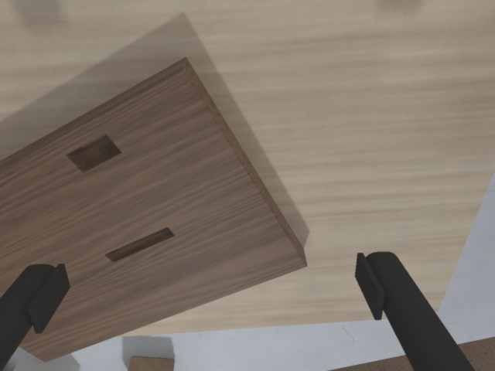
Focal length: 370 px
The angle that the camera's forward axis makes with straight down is 36 degrees.
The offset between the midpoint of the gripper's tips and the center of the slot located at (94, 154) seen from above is 5 centimetres.
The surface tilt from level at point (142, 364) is 90 degrees.
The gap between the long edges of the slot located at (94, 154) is 1 centimetre.
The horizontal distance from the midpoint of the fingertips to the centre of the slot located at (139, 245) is 4 centimetres.
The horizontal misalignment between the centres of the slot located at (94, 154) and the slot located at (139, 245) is 5 centimetres.
